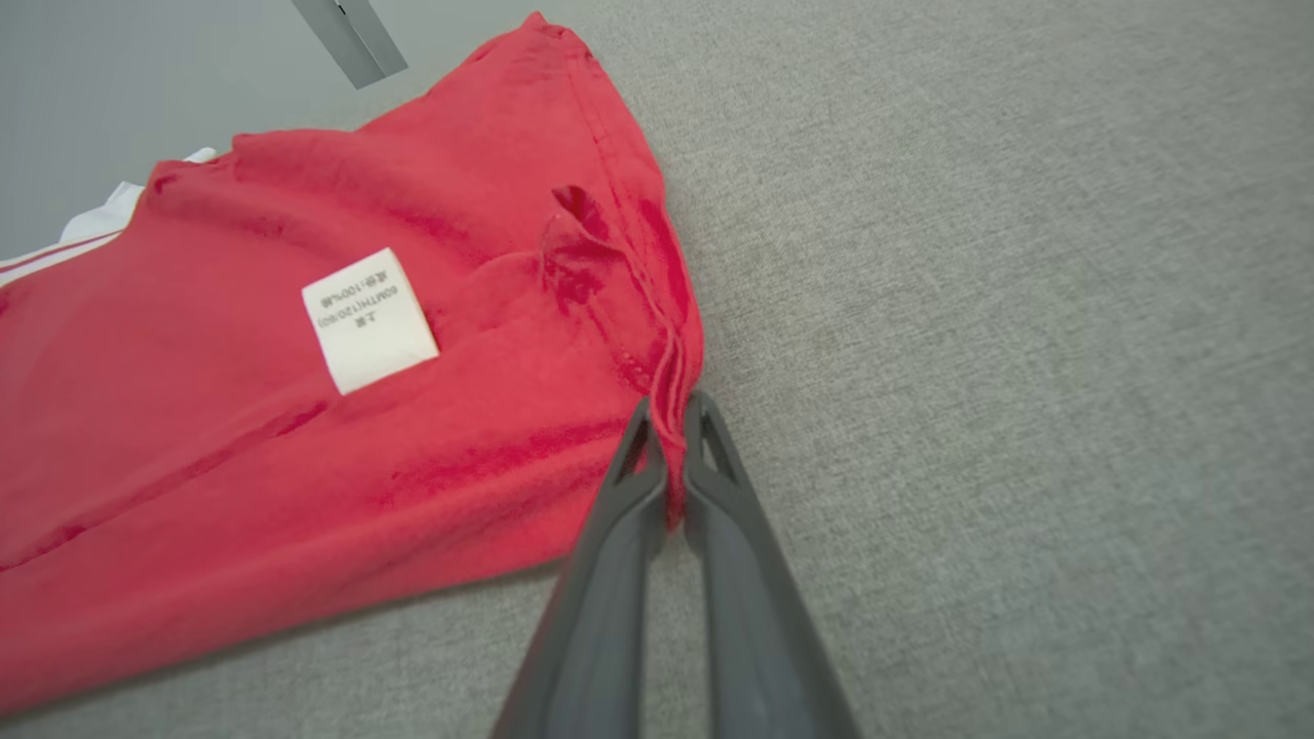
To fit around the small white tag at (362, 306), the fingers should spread 3 centimetres.
